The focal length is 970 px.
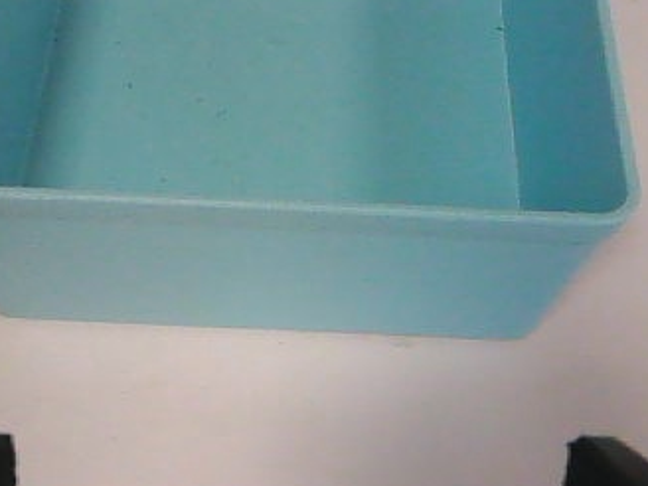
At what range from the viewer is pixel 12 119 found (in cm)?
41.4

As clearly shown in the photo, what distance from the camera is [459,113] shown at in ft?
1.52

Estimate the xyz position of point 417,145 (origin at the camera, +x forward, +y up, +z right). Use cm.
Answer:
(45.2, 4.5, 4.3)

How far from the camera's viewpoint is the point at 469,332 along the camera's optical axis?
39.5 centimetres

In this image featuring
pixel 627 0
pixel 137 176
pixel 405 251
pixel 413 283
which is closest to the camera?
pixel 405 251

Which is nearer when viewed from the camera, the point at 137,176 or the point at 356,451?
the point at 356,451

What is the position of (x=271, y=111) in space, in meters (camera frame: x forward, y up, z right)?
(0.454, 0.061, -0.024)

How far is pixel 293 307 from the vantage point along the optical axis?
37.3 cm

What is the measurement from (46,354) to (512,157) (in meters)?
0.23

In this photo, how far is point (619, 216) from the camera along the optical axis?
30.4cm

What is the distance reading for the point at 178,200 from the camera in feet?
1.00

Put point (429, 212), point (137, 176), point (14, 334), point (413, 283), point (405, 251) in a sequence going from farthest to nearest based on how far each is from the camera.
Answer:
point (137, 176) → point (14, 334) → point (413, 283) → point (405, 251) → point (429, 212)

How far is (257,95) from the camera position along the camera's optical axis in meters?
0.46

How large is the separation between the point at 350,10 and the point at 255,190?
0.12m

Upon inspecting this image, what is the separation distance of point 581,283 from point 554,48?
9.9 centimetres

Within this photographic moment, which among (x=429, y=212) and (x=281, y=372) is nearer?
(x=429, y=212)

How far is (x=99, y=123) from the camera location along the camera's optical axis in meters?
0.44

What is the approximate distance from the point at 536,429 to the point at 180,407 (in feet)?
0.46

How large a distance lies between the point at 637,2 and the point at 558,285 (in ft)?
0.71

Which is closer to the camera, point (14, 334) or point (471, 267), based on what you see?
point (471, 267)

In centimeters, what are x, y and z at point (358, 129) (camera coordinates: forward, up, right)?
(45.4, 5.3, 1.6)

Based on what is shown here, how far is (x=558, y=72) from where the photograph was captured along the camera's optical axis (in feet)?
1.31

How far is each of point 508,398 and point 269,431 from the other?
0.10 metres
